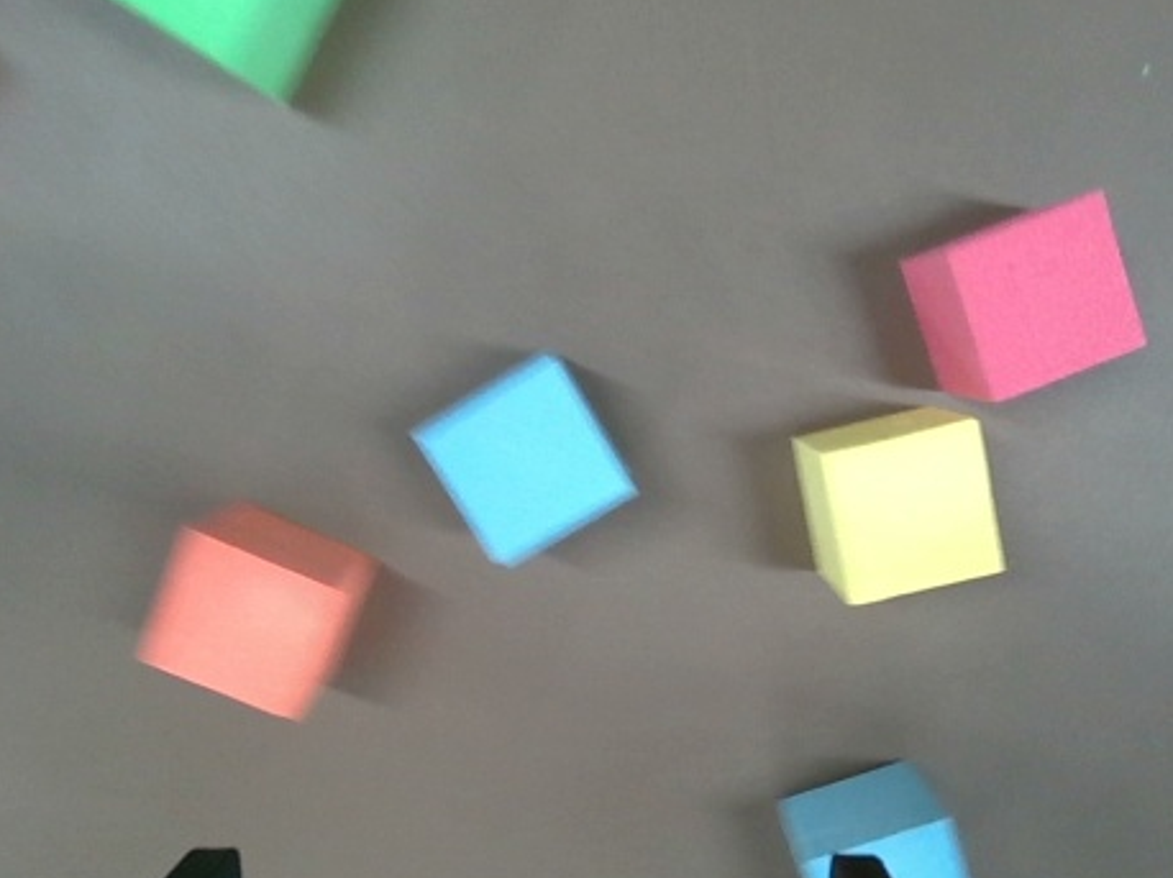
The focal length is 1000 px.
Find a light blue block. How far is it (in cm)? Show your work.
Location: (528, 469)
Endpoints: (482, 390), (568, 532)
Span in pixels = √((568 − 482)² + (532 − 390)²) = 166 px
Real span ≈ 6.4 cm
Distance from the camera = focal length × real span / span in pixels = 1000 × 6.4 / 166 = 38.6 cm
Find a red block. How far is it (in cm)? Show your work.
Location: (262, 597)
Endpoints: (166, 571), (345, 642)
Span in pixels = √((345 − 166)² + (642 − 571)²) = 193 px
Real span ≈ 7.5 cm
Distance from the camera = focal length × real span / span in pixels = 1000 × 7.5 / 193 = 38.9 cm
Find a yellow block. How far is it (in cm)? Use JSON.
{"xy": [892, 485], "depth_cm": 38.1}
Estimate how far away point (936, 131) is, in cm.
41.3
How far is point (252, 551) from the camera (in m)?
0.39
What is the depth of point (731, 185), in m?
0.42
